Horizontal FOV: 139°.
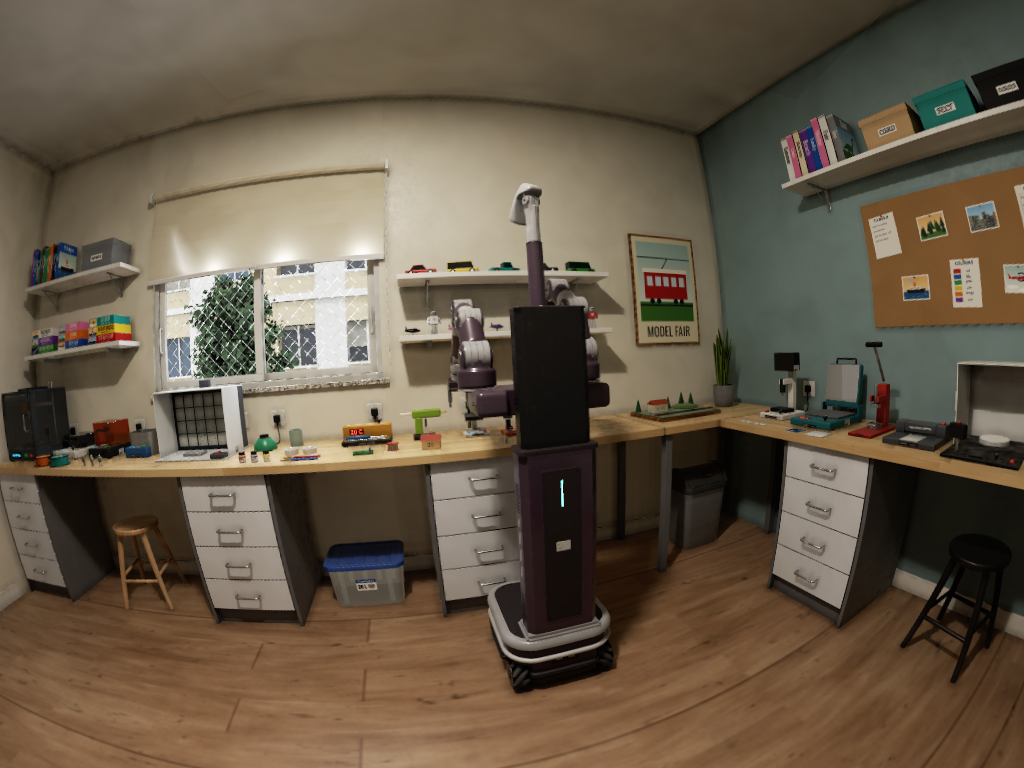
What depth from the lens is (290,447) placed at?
1.73 meters

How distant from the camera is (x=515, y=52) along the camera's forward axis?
1.71 metres

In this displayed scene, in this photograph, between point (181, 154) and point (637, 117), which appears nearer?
point (181, 154)

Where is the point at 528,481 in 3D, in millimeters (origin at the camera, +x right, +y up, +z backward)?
(47, -279, -1182)

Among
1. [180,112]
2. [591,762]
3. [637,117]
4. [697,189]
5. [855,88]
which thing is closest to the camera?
[591,762]

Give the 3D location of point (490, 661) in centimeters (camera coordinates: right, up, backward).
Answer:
(-8.5, -109.1, -140.5)

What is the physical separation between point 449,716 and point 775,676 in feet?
3.82

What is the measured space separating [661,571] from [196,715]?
2.23m

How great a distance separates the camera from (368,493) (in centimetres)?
213.0

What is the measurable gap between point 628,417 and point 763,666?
1483 millimetres

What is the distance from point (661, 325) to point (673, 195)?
918 millimetres

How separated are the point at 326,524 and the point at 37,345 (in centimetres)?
224.0

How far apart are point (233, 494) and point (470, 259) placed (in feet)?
5.43

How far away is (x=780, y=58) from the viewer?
1471 mm

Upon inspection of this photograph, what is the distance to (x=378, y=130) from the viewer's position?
79.69 inches

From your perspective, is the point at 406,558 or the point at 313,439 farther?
the point at 406,558

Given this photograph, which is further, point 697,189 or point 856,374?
point 697,189

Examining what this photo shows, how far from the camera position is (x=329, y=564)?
1759mm

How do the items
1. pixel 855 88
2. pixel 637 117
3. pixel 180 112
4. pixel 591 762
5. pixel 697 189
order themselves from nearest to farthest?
pixel 591 762
pixel 855 88
pixel 180 112
pixel 637 117
pixel 697 189

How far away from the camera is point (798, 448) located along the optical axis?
149.9 centimetres

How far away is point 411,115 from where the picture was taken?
6.767ft

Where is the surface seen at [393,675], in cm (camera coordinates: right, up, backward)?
(-45.5, -111.8, -130.1)

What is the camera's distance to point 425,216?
2.13 metres
